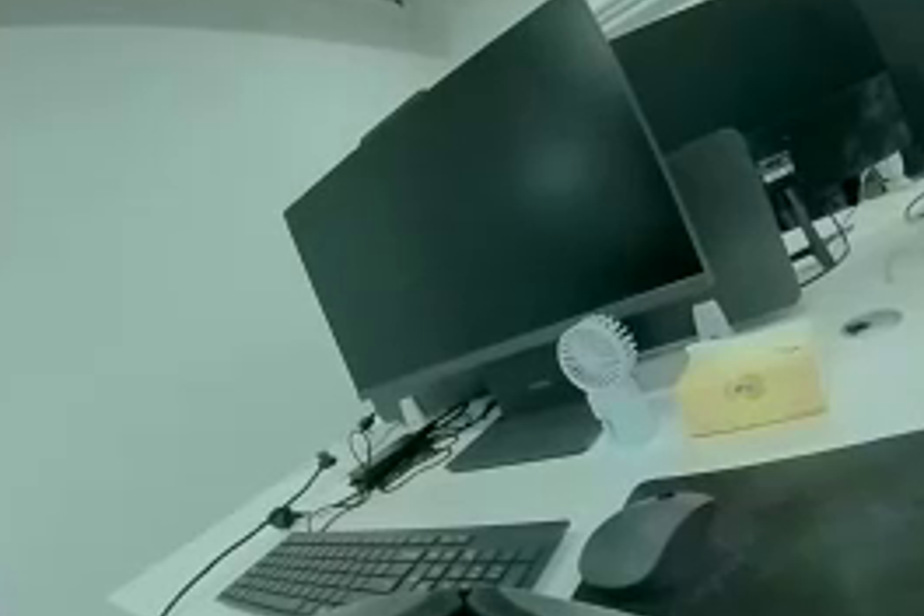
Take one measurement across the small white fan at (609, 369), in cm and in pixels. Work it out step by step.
Physical span ≈ 12.7 cm
Edge pixels: (575, 323), (653, 427)
Span in pixels = sqrt((653 - 575)^2 + (427 - 323)^2) = 130 px
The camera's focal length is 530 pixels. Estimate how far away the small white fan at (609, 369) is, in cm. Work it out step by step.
Depth = focal length * physical span / span in pixels = 530 * 12.7 / 130 = 51.8 cm
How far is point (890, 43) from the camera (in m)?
0.608
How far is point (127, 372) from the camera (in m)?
1.579
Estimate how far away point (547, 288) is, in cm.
56.2
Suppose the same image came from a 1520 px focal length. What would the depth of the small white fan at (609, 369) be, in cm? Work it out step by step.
Depth = focal length * physical span / span in pixels = 1520 * 12.7 / 130 = 148.5 cm
